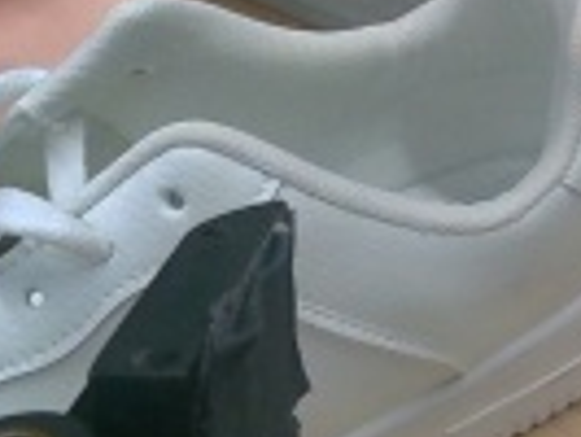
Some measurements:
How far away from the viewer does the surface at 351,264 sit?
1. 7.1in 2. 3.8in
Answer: 1.
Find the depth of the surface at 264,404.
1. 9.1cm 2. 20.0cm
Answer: 1.
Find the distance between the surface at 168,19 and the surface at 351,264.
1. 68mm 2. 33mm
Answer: 1.
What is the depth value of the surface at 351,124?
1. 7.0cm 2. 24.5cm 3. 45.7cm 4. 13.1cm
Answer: 2.
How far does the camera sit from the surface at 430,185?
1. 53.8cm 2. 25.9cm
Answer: 2.
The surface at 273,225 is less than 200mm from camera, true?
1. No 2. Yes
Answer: 2.
